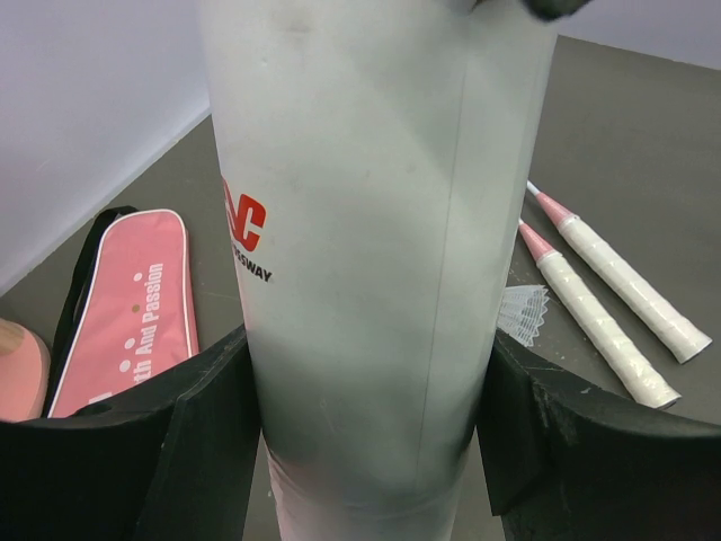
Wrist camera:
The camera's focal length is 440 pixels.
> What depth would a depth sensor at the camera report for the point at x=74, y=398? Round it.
42 cm or so.
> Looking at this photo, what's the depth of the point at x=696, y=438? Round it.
It's 4 cm away.
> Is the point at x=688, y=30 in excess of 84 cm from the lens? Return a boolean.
false
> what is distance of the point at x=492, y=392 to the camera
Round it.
About 11 cm from the camera.
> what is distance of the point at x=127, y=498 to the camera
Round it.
Maybe 6 cm.
